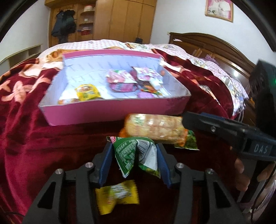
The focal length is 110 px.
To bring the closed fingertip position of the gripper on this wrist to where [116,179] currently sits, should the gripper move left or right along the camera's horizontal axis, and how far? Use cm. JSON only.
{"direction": "left", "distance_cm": 1.9}

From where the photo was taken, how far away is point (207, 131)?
3.15 inches

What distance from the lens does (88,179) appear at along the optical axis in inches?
2.40

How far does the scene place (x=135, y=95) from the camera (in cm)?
23.9

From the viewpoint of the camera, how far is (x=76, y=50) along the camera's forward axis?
0.542m

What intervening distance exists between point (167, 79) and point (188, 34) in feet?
6.479

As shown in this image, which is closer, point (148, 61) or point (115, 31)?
point (148, 61)

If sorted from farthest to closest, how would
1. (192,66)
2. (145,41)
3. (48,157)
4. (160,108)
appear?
(145,41) > (192,66) > (160,108) > (48,157)

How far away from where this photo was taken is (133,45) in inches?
32.63

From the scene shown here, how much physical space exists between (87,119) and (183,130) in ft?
0.491

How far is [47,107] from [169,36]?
2.634 meters

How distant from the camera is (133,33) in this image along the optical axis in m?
2.183

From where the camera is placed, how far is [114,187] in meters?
0.092

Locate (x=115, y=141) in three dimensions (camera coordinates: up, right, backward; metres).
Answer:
(-0.025, -0.020, -0.112)

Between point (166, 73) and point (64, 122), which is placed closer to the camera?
point (64, 122)

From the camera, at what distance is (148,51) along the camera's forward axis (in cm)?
70.5

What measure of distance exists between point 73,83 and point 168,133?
0.869 feet

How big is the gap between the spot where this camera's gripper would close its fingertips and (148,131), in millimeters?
30

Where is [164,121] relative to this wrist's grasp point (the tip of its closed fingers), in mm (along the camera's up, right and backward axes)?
(29, 46, -21)

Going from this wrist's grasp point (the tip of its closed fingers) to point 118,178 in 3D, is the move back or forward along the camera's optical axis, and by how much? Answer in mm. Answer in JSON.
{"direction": "back", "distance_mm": 22}

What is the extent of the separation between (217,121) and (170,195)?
4.01 inches

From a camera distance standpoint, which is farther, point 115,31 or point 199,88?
point 115,31

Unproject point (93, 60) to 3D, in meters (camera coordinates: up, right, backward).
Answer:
(0.149, -0.105, -0.233)

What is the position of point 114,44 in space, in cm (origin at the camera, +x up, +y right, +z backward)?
(64.2, -16.2, -74.9)

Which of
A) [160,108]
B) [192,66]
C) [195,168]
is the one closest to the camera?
[195,168]

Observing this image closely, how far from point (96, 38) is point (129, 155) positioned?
9.645 ft

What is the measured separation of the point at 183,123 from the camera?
0.106 metres
